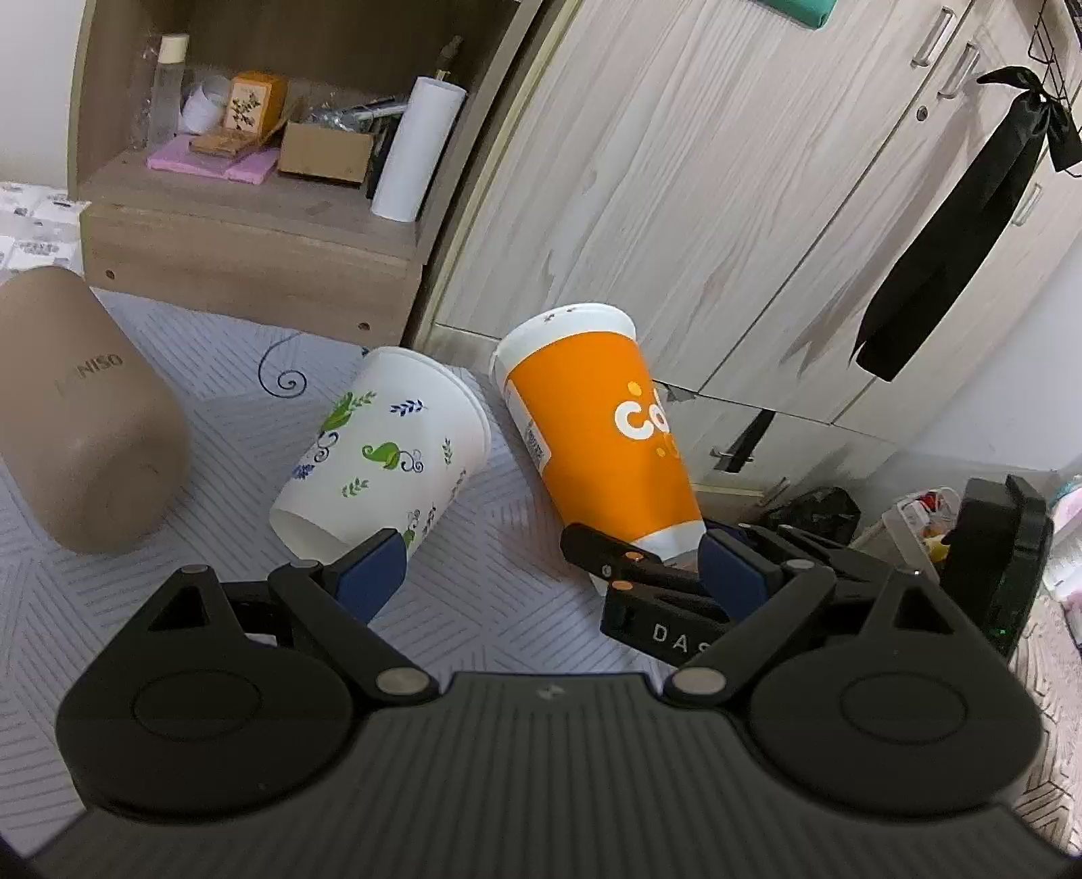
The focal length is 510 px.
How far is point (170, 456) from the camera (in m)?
0.14
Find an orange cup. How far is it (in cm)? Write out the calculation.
Pixel: (569, 373)
Edges: (534, 461), (664, 415)
Size in the image = √((664 − 534)² + (461 − 415)²) = 138 px
True size ≈ 6.9 cm
Depth = focal length × true size ÷ size in the image = 510 × 6.9 ÷ 138 = 25.5 cm
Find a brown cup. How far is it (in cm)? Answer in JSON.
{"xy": [118, 477], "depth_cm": 12.0}
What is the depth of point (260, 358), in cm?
24.0
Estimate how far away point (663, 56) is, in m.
0.35
